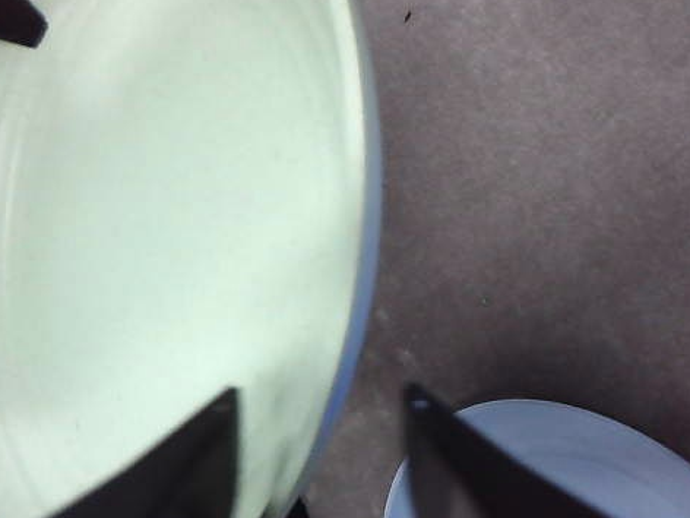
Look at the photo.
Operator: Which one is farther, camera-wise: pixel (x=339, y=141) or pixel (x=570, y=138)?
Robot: pixel (x=570, y=138)
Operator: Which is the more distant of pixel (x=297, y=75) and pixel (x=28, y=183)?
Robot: pixel (x=28, y=183)
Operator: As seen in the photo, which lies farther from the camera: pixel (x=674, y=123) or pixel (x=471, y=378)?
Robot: pixel (x=471, y=378)
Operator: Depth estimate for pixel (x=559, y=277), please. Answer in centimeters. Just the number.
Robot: 29.3
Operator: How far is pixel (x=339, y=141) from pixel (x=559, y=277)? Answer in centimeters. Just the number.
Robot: 18.9
